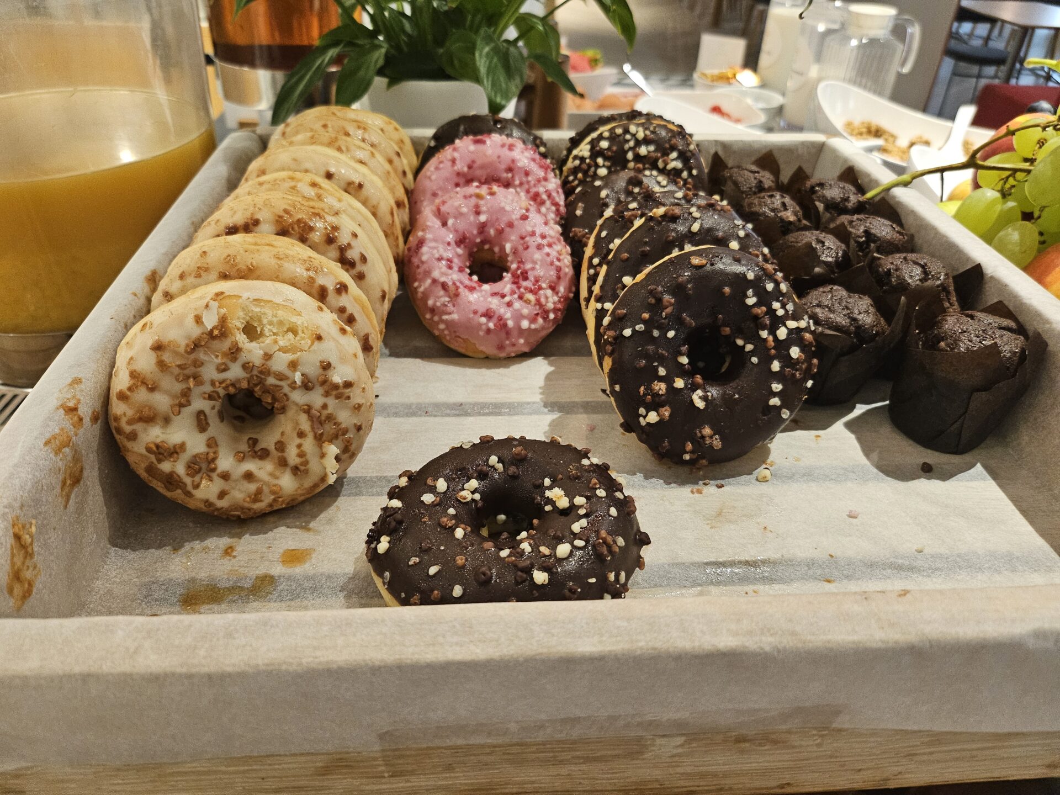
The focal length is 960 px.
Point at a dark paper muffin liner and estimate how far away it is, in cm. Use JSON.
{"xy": [957, 386], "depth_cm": 39.2}
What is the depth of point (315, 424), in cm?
34.4
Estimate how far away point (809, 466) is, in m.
0.395
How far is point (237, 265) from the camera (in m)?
0.349
